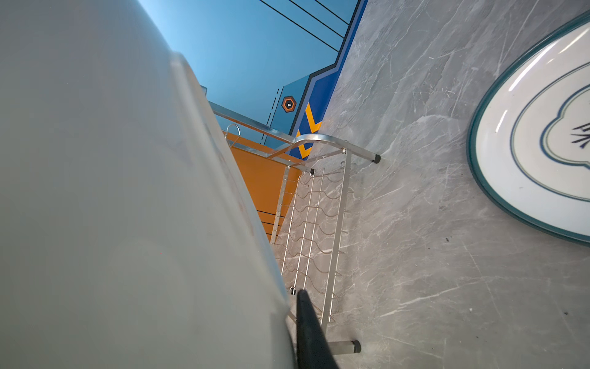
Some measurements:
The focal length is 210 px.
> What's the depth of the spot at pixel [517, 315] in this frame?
20.0 centimetres.
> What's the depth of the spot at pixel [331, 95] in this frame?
66.0 centimetres.
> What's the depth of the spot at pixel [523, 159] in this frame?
19.6 centimetres.
